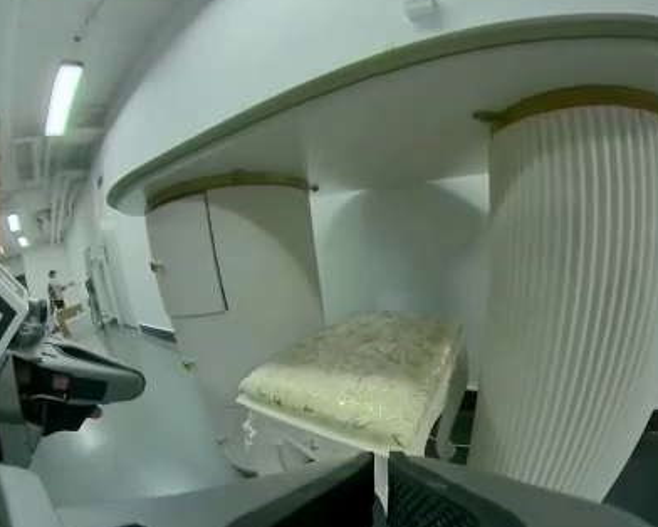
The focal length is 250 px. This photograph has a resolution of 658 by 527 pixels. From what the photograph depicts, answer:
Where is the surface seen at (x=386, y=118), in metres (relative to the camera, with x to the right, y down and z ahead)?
(0.062, -0.177, 0.294)

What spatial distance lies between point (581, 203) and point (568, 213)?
16 mm

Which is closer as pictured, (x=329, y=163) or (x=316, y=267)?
(x=329, y=163)

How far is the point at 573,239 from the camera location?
0.569 ft

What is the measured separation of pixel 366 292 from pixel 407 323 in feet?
1.221

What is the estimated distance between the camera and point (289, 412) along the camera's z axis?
26.0 centimetres

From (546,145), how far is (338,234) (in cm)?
68.2

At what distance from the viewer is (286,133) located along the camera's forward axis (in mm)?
329

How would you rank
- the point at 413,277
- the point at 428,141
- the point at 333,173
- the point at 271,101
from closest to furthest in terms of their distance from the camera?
the point at 271,101
the point at 428,141
the point at 333,173
the point at 413,277

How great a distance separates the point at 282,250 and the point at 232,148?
0.228m

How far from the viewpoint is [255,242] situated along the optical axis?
501 millimetres

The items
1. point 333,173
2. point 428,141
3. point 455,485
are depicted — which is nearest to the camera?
point 455,485

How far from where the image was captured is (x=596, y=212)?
0.154 meters

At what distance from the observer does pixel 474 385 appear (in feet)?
2.084

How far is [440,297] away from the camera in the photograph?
2.215 ft

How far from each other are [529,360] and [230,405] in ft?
1.906

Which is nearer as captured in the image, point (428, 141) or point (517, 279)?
point (517, 279)

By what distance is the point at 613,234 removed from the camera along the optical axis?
143mm

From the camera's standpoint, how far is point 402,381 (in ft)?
0.822

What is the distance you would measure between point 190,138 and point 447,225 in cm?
59.8

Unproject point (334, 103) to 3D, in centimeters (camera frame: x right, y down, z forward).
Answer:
(0.0, -16.8, 25.9)

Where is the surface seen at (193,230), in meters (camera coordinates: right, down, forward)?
(-0.249, -0.067, 0.471)

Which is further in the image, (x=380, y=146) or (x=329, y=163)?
(x=329, y=163)
